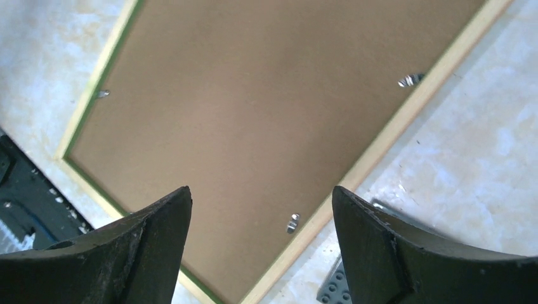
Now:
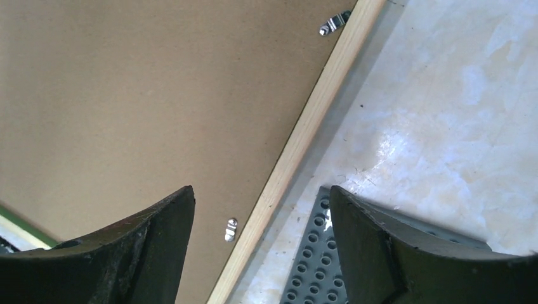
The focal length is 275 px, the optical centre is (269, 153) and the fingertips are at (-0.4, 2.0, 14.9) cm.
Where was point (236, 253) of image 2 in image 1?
[294, 243]
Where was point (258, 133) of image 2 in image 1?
[334, 149]
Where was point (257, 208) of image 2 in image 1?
[322, 207]
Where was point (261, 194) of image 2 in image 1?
[326, 196]
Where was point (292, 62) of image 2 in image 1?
[373, 101]
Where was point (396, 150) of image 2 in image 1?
[439, 180]
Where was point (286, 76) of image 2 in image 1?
[367, 110]
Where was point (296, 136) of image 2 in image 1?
[364, 157]
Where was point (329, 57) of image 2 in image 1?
[402, 103]
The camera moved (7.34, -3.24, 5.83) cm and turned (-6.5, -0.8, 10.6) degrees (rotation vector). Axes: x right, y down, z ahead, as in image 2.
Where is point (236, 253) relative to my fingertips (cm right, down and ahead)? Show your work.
Match in image 1: (294, 243)
Lens distortion: small
Corrected for the turn = (294, 243) rotated by (6.5, 0.8, -10.6) degrees = (310, 204)
Parallax in x = 310 - 236 = 74 px
Pixels from centre = 310 - 269 = 41 px
Depth = (focal length * move right - pixels from centre * move ahead) / parallax = (275 * 7.34 - 41 * 5.83) / 74 = (2018.5 - 239.03) / 74 = 1779.47 / 74 = 24.0 cm
Right of the camera = (x - centre x) * depth / focal length = (236 - 269) * 24.0 / 275 = -2.9 cm
Down from the camera = (y - centre y) * depth / focal length = (253 - 153) * 24.0 / 275 = 8.7 cm
Offset = (right, down, depth) - fingertips = (-2.9, 8.7, 24.0) - (-0.4, 2.0, 14.9) = (-2.5, 6.7, 9.1) cm
Between the fingers? no
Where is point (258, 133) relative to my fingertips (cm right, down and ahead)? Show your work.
Match in image 1: (334, 149)
Lens distortion: small
Corrected for the turn = (334, 149) rotated by (6.5, 0.8, -10.6) degrees = (334, 105)
Parallax in x = 334 - 258 = 76 px
Pixels from centre = 334 - 269 = 65 px
Depth = (focal length * move right - pixels from centre * move ahead) / parallax = (275 * 7.34 - 65 * 5.83) / 76 = (2018.5 - 378.95) / 76 = 1639.55 / 76 = 21.6 cm
Right of the camera = (x - centre x) * depth / focal length = (258 - 269) * 21.6 / 275 = -0.9 cm
Down from the camera = (y - centre y) * depth / focal length = (133 - 153) * 21.6 / 275 = -1.6 cm
Offset = (right, down, depth) - fingertips = (-0.9, -1.6, 21.6) - (-0.4, 2.0, 14.9) = (-0.5, -3.6, 6.7) cm
Between the fingers? no
